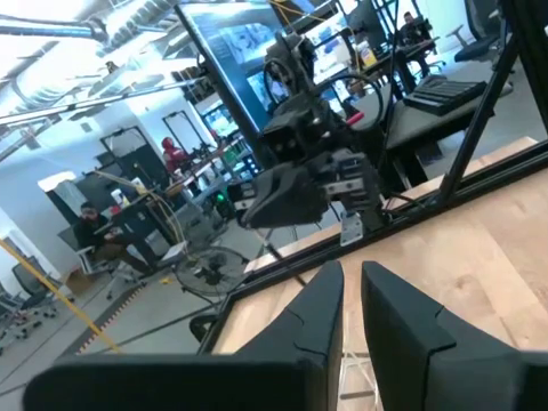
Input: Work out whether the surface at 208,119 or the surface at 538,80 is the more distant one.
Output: the surface at 208,119
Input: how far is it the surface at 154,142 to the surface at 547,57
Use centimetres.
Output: 517.1 centimetres
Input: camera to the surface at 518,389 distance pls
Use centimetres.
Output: 3.4 centimetres
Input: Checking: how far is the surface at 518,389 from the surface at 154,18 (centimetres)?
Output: 497.4 centimetres
